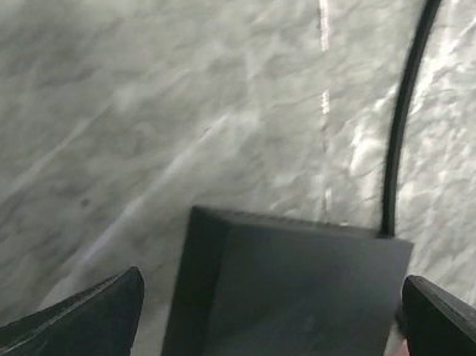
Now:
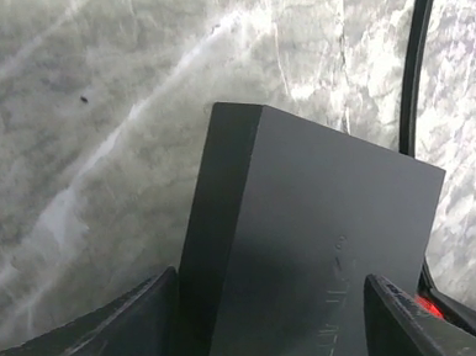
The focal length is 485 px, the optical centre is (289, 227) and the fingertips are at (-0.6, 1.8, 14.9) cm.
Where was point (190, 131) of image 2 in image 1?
[179, 221]
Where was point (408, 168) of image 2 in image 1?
[376, 249]
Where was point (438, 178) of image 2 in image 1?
[405, 252]
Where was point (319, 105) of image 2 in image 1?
[301, 188]
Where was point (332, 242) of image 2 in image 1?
[301, 322]
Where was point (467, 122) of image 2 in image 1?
[448, 191]
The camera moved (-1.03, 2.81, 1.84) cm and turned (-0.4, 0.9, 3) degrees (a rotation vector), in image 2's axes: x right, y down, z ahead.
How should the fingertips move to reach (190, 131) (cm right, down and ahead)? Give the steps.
Same point in image 1: (179, 221)
Lens distortion: small
Without the rotation = (179, 221) rotated by (0.4, -0.9, -3) degrees = (171, 224)
Parallax in y = 224 − 131 = 93 px
Pixels from centre = 224 − 227 = -3 px
Depth = (focal length × move down − pixels from centre × move ahead) / parallax = (485 × 2.81 − (-3) × 1.84) / 93 = (1362.85 − (-5.52)) / 93 = 1368.37 / 93 = 14.7 cm
Right of the camera = (x − centre x) × depth / focal length = (190 − 289) × 14.7 / 485 = -3.0 cm
Down from the camera = (y − centre y) × depth / focal length = (131 − 227) × 14.7 / 485 = -2.9 cm
From the fingertips = (right, down, depth) − fingertips = (-3.0, -2.9, 14.7) − (-0.6, 1.8, 14.9) = (-2.4, -4.7, -0.2) cm
Between the fingers? no
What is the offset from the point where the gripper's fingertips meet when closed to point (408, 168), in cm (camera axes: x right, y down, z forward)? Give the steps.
Same point in image 1: (376, 249)
Lens distortion: small
Without the rotation = (376, 249) rotated by (0.4, -0.9, -3) degrees = (369, 241)
Parallax in y = 241 − 168 = 73 px
Pixels from centre = 241 − 227 = 14 px
Depth = (focal length × move down − pixels from centre × move ahead) / parallax = (485 × 2.81 − 14 × 1.84) / 73 = (1362.85 − 25.76) / 73 = 1337.09 / 73 = 18.3 cm
Right of the camera = (x − centre x) × depth / focal length = (408 − 289) × 18.3 / 485 = 4.5 cm
Down from the camera = (y − centre y) × depth / focal length = (168 − 227) × 18.3 / 485 = -2.2 cm
From the fingertips = (right, down, depth) − fingertips = (4.5, -2.2, 18.3) − (-0.6, 1.8, 14.9) = (5.1, -4.0, 3.4) cm
Between the fingers? no
